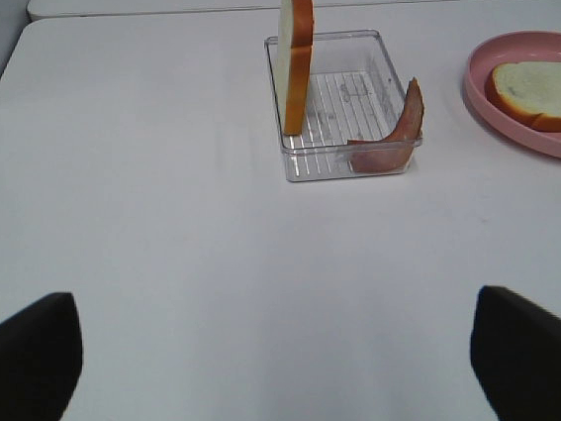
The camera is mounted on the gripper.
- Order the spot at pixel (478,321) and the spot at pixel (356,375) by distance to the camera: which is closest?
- the spot at pixel (478,321)
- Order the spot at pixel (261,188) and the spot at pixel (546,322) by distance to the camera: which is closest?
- the spot at pixel (546,322)
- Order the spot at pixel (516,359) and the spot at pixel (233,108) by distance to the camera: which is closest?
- the spot at pixel (516,359)
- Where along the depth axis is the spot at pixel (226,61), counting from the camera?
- around 61.3 cm
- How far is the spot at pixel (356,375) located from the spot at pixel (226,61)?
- around 41.5 cm
